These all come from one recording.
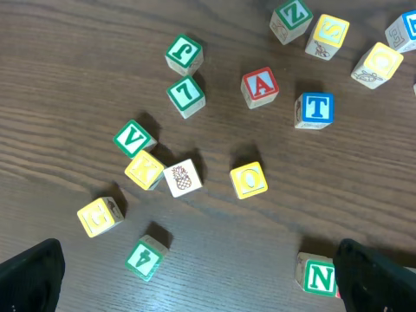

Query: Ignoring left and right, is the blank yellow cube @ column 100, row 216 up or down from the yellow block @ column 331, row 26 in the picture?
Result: down
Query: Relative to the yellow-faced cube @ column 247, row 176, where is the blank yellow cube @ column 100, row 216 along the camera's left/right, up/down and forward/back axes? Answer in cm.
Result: 14.5 left, then 4.0 down, then 0.6 forward
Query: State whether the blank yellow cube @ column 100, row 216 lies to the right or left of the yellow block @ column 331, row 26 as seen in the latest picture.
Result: left
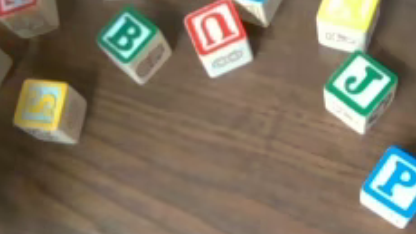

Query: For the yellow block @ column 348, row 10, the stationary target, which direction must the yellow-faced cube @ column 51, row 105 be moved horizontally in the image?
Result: right
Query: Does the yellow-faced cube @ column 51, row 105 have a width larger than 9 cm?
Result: No.
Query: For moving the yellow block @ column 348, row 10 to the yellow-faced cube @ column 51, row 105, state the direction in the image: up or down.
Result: down
